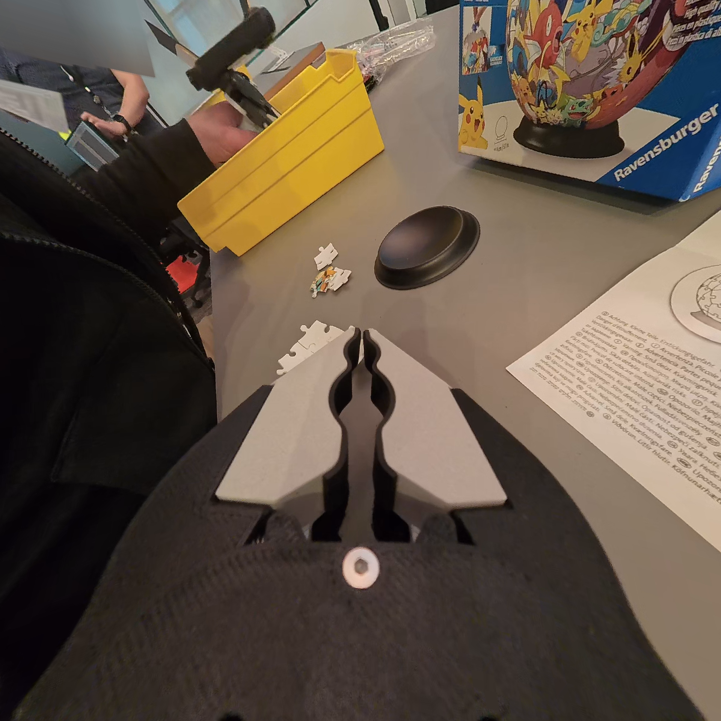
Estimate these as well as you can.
1. How far away from the viewer does point (x=54, y=86) sit (cm)? Answer in JSON.
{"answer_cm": 131.6}
2. How far away from the viewer does point (x=649, y=224) sit (cm)? Answer in JSON.
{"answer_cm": 16.9}
3. How far away from the viewer does point (x=1, y=202) sit (cm)? Answer in JSON.
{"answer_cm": 22.5}
4. How far away from the viewer does point (x=62, y=442) sit (cm)? Answer in JSON.
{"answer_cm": 17.9}
